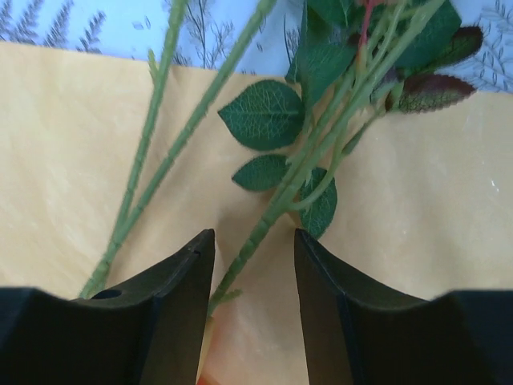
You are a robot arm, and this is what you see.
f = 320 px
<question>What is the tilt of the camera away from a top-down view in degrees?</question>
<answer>14</answer>
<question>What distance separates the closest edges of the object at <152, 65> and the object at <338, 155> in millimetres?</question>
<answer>89</answer>
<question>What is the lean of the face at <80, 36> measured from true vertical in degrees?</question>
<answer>87</answer>
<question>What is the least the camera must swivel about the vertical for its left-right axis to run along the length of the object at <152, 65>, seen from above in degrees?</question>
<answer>72</answer>
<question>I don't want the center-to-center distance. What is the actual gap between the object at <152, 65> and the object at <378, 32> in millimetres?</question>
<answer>97</answer>
